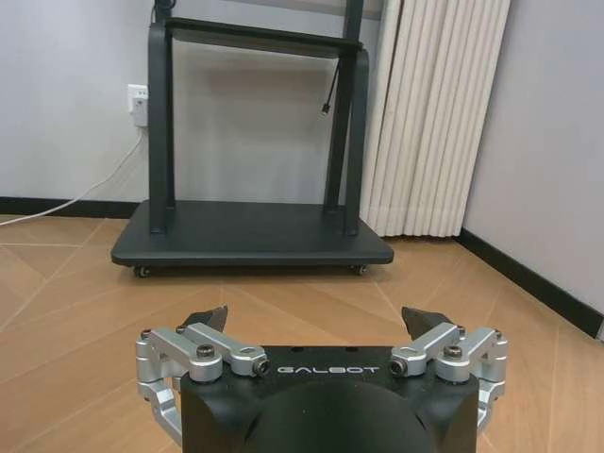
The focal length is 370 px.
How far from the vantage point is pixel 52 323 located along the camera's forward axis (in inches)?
27.99

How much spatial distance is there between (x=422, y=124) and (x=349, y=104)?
0.796 feet

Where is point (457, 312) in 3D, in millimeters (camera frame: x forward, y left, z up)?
(884, -385, -200)

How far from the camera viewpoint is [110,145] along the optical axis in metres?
1.179

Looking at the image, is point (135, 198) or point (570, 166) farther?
point (135, 198)

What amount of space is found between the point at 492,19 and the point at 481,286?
780 millimetres

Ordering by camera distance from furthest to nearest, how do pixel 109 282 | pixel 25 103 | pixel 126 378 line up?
pixel 25 103 → pixel 109 282 → pixel 126 378

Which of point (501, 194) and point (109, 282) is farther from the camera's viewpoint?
point (501, 194)

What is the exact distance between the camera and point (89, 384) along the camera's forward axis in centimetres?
58.0

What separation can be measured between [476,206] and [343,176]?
467 mm

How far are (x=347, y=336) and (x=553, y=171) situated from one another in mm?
710

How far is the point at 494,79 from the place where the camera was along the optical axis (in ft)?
3.857

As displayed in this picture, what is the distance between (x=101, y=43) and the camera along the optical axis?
107.6 centimetres

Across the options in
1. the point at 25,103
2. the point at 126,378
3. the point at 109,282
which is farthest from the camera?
the point at 25,103

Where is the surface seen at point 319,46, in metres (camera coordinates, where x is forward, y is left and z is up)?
(0.936, -0.057, 0.467)

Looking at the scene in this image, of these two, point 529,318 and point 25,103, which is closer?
point 529,318

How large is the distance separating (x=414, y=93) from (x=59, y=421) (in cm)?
113.8

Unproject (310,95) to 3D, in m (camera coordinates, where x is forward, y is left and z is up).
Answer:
(1.218, -0.046, 0.443)

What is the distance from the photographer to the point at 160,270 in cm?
94.9

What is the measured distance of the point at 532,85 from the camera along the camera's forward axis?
1.028m

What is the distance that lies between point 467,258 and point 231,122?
0.898 m

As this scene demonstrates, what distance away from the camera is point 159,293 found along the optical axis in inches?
33.25

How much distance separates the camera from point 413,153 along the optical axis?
1183 mm
